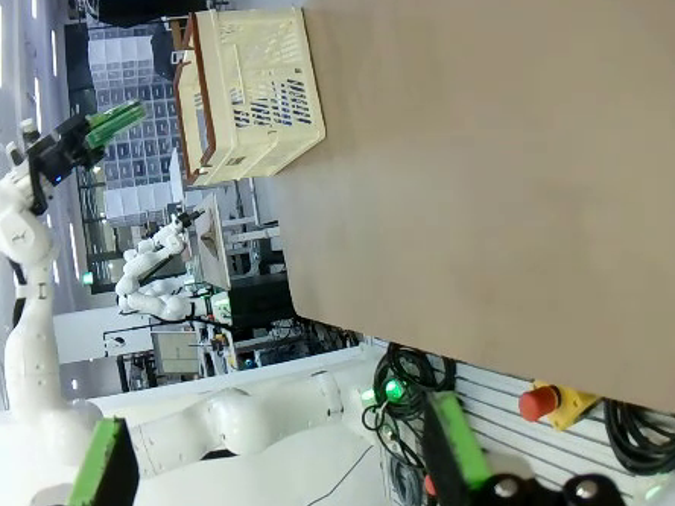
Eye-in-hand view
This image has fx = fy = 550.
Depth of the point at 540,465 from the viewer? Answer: 737 millimeters
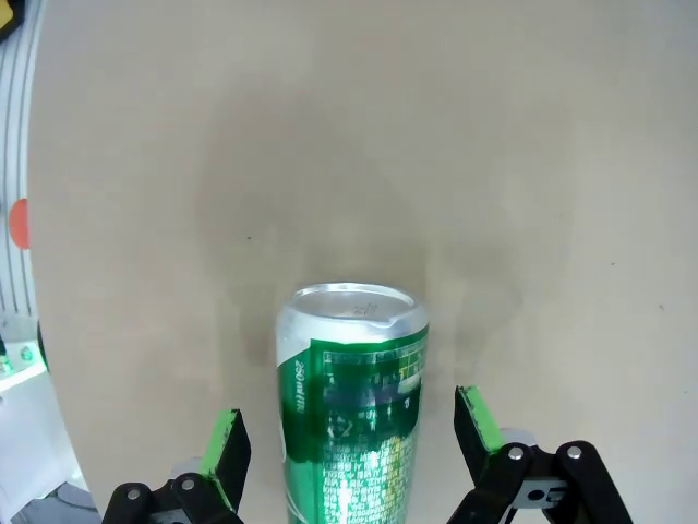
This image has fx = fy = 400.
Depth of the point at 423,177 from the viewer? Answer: 149 millimeters
